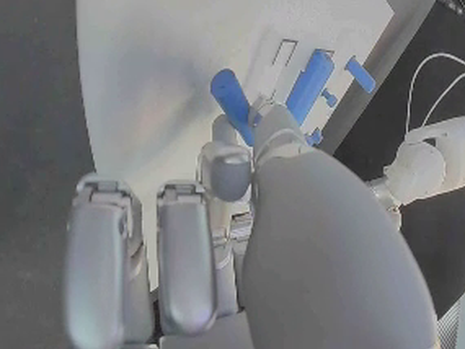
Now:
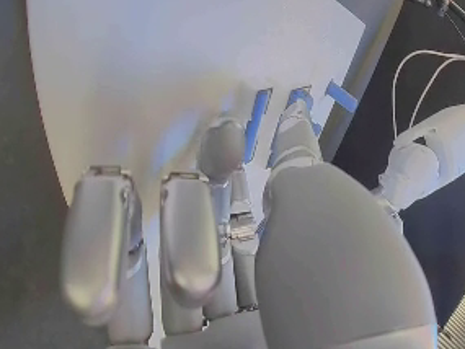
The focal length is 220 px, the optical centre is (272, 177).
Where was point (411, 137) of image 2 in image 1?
[423, 136]
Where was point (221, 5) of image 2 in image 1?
out of view
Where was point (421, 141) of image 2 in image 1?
[432, 142]
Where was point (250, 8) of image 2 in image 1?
out of view
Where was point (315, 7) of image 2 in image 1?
out of view
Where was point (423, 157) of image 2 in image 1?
[431, 158]
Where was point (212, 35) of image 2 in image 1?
out of view
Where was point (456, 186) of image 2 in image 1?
[457, 198]
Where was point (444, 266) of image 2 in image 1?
[433, 273]
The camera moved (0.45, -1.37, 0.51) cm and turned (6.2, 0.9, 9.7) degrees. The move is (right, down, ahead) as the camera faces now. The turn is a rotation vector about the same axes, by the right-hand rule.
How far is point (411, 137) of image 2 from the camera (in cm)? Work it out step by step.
Same point in image 1: (423, 136)
Lens distortion: too large to triangulate
Estimated depth ≈ 38.9 cm
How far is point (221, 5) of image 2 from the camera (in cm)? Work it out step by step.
Same point in image 1: out of view, so can't triangulate
Estimated depth ≈ 9.5 cm
